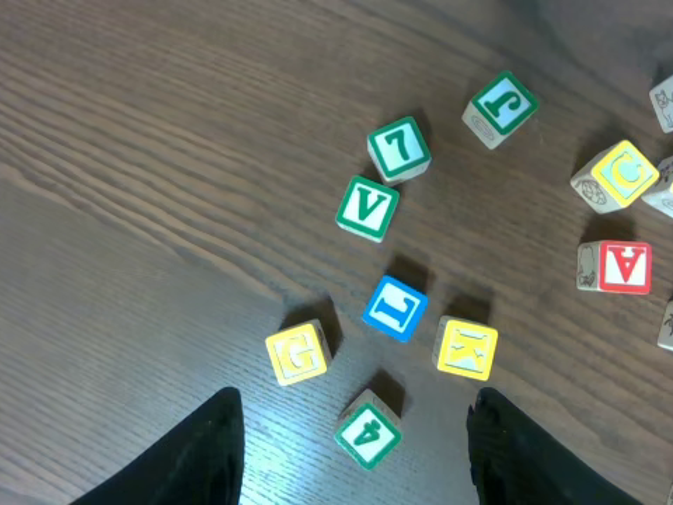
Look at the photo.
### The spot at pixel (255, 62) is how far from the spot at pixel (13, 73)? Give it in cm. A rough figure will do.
17 centimeters

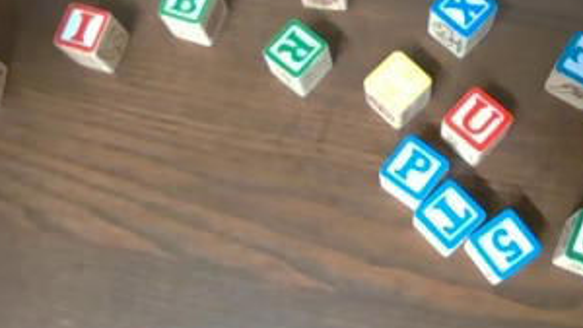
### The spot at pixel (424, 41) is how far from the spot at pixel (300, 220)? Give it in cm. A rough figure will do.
14 centimeters

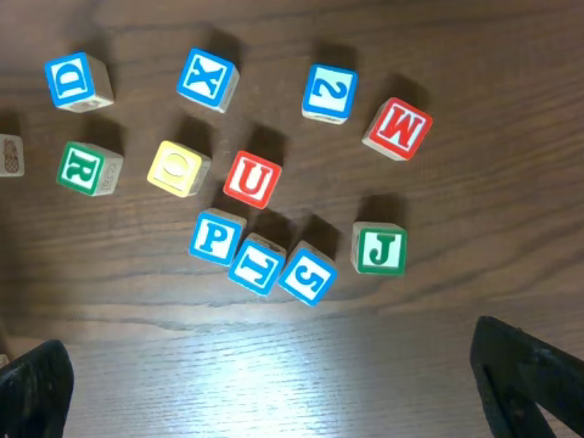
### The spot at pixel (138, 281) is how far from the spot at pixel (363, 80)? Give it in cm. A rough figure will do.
22 centimeters

